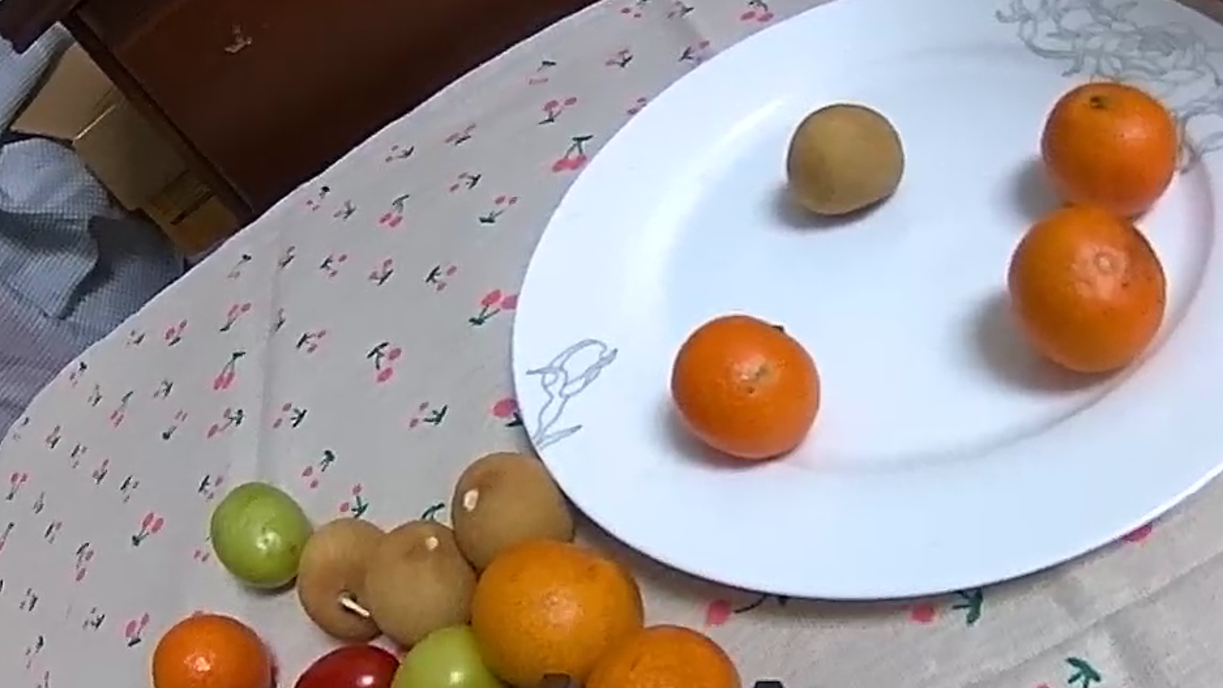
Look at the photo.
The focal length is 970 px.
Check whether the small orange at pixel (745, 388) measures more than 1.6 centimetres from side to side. Yep
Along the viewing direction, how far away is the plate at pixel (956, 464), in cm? 17.9 centimetres
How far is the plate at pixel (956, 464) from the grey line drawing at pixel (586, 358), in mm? 98 millimetres
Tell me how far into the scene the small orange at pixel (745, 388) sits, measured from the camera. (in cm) 18.8 centimetres
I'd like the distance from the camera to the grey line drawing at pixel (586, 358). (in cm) 23.8 centimetres
